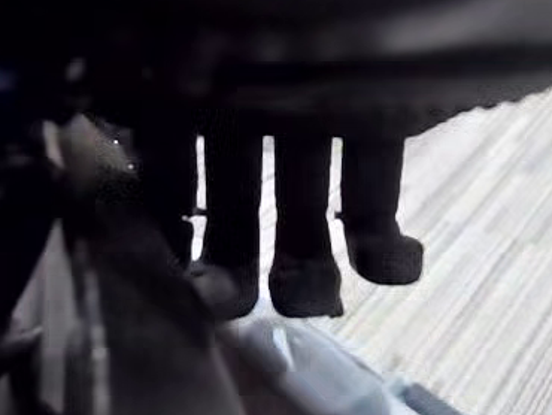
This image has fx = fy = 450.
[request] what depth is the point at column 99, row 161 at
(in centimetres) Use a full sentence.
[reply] In this image, the depth of the point at column 99, row 161 is roughly 6.4 centimetres.
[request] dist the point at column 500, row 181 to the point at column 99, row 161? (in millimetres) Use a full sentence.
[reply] The vector from the point at column 500, row 181 to the point at column 99, row 161 has a length of 1074 millimetres.
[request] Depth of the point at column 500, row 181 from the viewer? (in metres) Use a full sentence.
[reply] The point at column 500, row 181 lies at roughly 1.011 metres from the camera.
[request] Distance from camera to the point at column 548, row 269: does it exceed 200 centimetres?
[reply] no
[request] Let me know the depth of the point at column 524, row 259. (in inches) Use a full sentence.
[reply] The camera sees the point at column 524, row 259 at a depth of 33.2 inches.
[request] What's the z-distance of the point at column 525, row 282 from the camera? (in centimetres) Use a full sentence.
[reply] The range from the camera to the point at column 525, row 282 is 80.6 centimetres.
